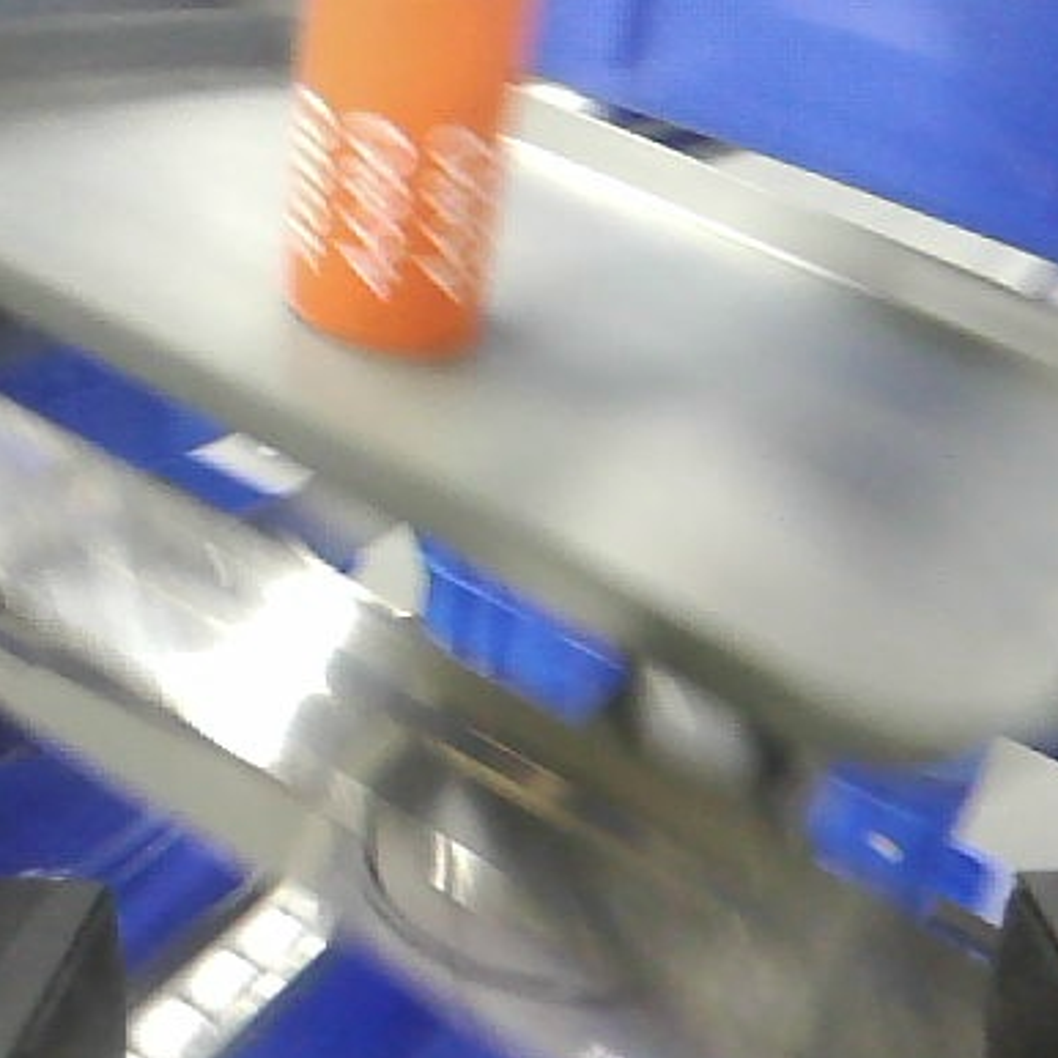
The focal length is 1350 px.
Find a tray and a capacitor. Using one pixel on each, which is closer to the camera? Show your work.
Tray: at (840, 459), depth ≈ 33.3 cm
Capacitor: at (404, 163), depth ≈ 28.7 cm
Compare the depths: 28.7 < 33.3
Closer to the camera: capacitor
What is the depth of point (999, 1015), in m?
0.112
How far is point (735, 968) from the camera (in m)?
0.205
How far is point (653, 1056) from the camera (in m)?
0.207
